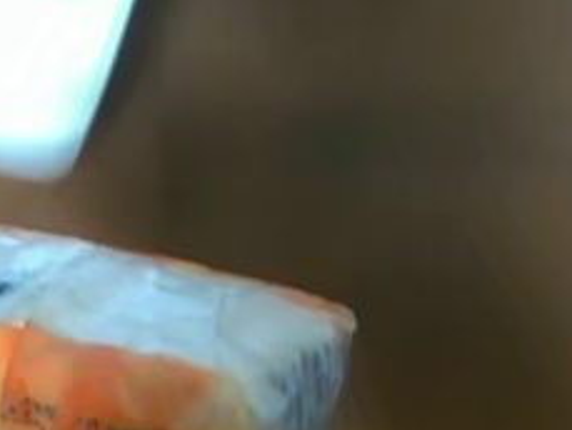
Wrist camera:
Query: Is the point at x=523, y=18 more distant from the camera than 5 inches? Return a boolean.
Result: True
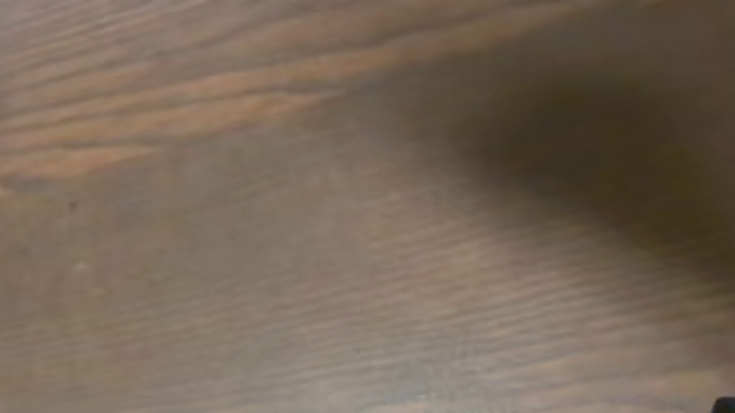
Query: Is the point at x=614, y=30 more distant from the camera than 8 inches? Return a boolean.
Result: True
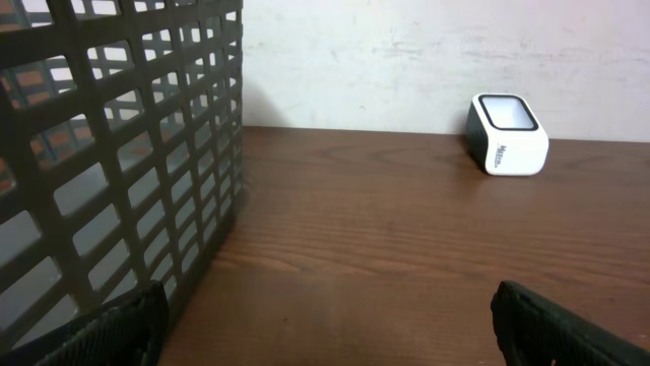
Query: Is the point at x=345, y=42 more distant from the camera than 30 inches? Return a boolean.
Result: False
